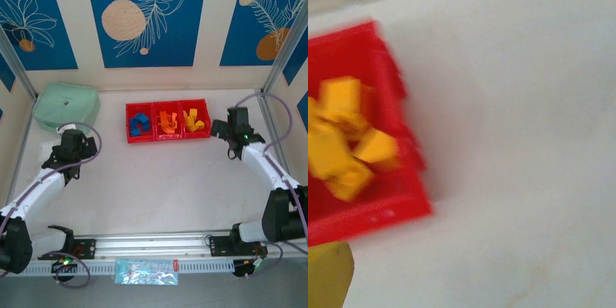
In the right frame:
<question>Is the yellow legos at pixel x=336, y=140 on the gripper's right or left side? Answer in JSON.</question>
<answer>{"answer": "left"}</answer>
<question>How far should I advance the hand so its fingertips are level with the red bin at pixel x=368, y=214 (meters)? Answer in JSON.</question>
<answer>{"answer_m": 0.106}</answer>
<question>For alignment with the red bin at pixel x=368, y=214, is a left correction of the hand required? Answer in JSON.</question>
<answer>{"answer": true}</answer>
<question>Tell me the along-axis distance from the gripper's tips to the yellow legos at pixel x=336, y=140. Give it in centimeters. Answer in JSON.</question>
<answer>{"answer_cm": 14.8}</answer>
